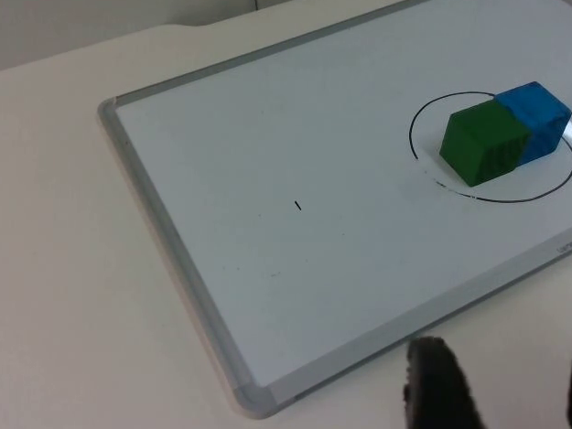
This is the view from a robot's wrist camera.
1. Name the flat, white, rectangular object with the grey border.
It is a whiteboard.
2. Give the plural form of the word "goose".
The plural of "goose" is "geese".
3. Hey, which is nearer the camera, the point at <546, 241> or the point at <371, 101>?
The point at <546, 241>.
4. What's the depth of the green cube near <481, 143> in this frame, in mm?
480 millimeters.
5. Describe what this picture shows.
A whiteboard with a grey frame lies on a pale surface, with a green block and a blue block side by side on a hand-drawn black loop, and dark, blurry gripper parts at the lower right.
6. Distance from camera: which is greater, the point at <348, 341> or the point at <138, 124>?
The point at <138, 124>.
